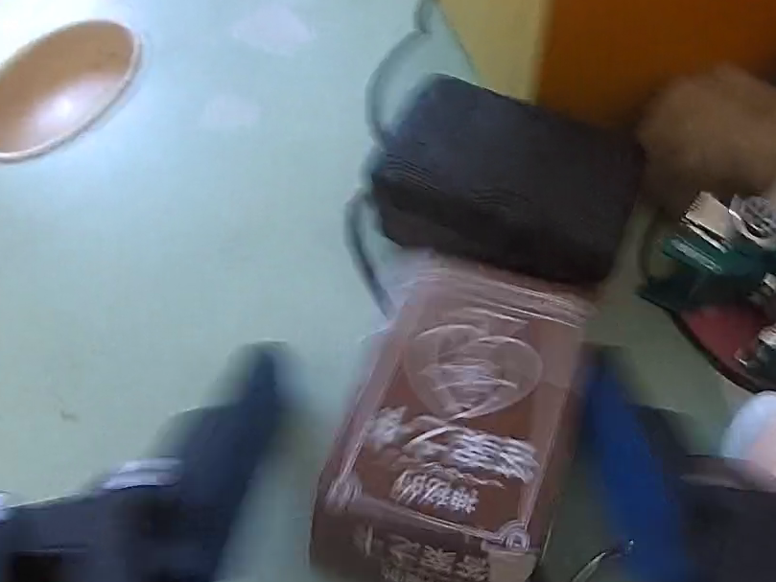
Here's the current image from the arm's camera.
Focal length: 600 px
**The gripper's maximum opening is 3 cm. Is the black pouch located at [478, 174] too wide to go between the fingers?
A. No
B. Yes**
B

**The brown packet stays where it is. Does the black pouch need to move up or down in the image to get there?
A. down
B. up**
A

